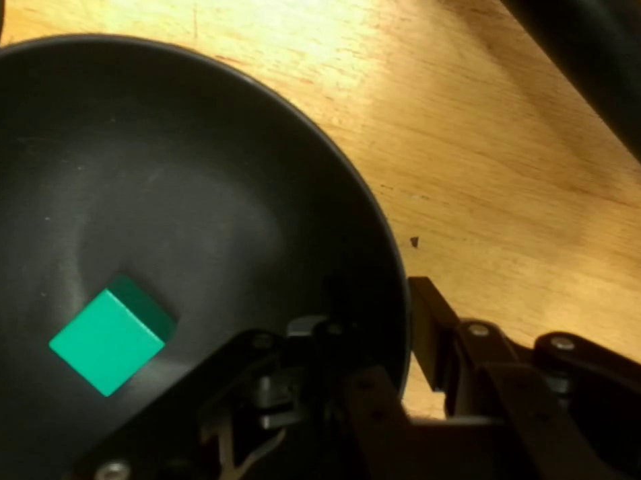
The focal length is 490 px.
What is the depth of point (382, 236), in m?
0.15
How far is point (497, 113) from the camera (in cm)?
18.9
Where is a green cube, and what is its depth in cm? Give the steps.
Location: (118, 331)
Opposite edges: (85, 306), (143, 365)
Size in pixels = sqrt((143 - 85)^2 + (365 - 306)^2) = 83 px
Physical size: about 3.1 cm
Depth = focal length * physical size / size in pixels = 490 * 3.1 / 83 = 18.3 cm
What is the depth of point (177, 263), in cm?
19.7
